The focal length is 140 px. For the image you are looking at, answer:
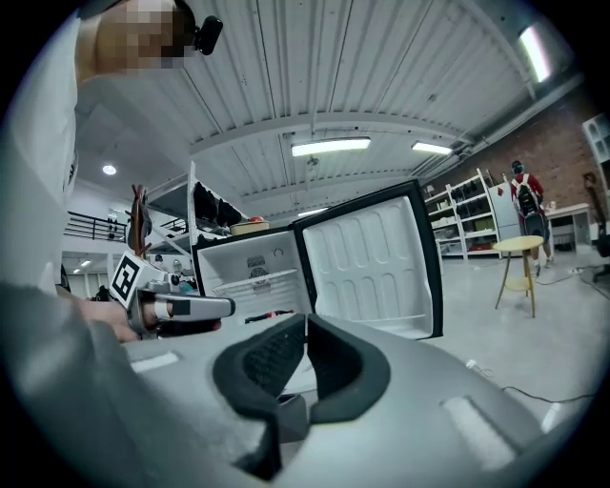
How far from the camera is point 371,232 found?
0.394 m

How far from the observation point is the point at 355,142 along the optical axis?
1824mm

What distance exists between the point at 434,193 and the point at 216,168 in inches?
218.72

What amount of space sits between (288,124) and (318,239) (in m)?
1.888

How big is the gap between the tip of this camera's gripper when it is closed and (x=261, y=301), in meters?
0.670

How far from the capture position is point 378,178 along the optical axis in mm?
3613

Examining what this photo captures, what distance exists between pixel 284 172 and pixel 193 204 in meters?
2.389

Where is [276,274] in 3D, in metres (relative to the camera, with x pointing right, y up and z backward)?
(-0.117, -0.125, -0.556)

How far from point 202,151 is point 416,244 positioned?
2406 millimetres

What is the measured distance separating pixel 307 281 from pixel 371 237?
258 millimetres

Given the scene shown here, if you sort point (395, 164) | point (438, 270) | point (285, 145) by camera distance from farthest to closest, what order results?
1. point (395, 164)
2. point (285, 145)
3. point (438, 270)

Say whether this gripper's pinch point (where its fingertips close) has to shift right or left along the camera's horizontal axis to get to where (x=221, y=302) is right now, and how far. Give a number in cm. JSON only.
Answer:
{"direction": "left", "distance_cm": 11.0}

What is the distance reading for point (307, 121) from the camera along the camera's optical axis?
1.557 m

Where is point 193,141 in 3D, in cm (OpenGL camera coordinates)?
(-155.0, 140.6, -142.8)

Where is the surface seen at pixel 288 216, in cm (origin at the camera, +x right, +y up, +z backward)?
(-56.2, 82.5, -438.0)

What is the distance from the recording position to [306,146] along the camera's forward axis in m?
1.765

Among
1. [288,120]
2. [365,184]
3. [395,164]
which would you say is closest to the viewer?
[288,120]

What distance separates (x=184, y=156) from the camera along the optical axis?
1.429 m

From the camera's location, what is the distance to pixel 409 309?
34.3cm

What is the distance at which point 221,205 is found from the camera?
121.4cm

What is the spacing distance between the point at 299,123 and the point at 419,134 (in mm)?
2490

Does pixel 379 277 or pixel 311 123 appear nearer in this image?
pixel 379 277

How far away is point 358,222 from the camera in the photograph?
0.409 metres

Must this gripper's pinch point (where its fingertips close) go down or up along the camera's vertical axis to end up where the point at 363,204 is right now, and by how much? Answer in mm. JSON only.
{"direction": "up", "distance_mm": 166}

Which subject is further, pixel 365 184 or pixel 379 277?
pixel 365 184

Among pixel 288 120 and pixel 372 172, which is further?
pixel 372 172

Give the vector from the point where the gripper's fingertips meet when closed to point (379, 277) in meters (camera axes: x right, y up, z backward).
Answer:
(0.221, -0.047, -0.281)
